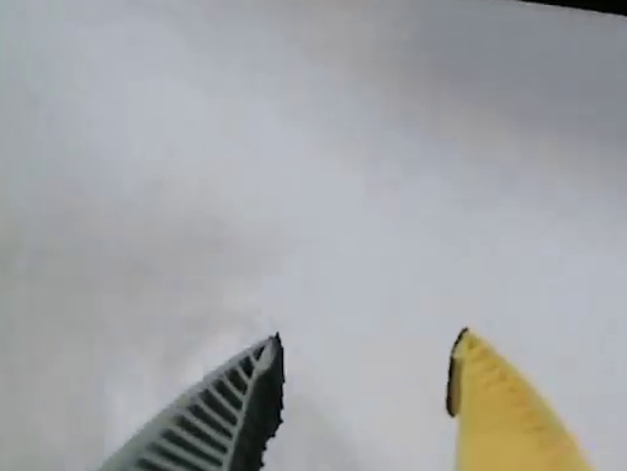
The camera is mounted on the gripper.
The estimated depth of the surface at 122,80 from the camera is 0.253 meters.
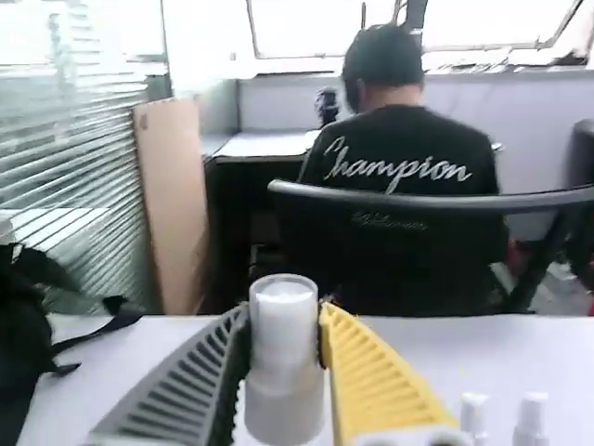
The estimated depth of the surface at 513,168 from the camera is 2.118 meters.
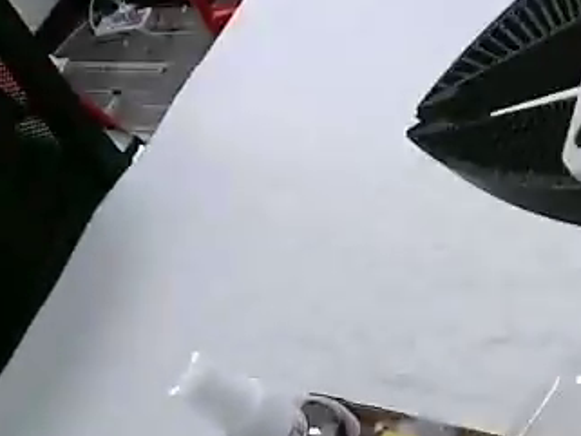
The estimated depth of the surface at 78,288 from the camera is 0.561 meters.
